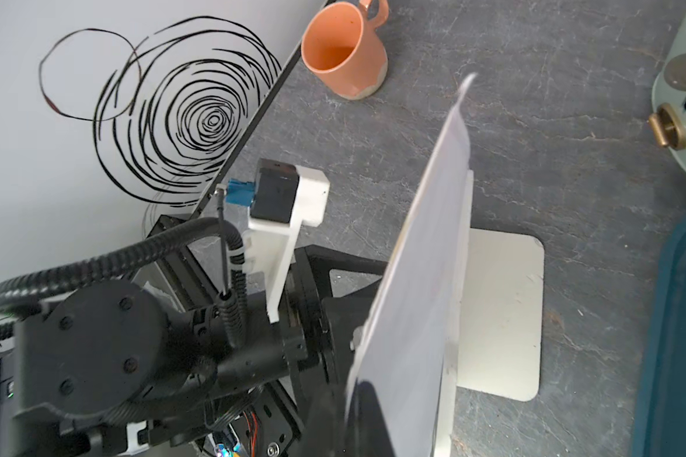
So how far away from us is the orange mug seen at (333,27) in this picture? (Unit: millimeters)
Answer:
507
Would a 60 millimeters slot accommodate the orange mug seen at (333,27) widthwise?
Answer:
No
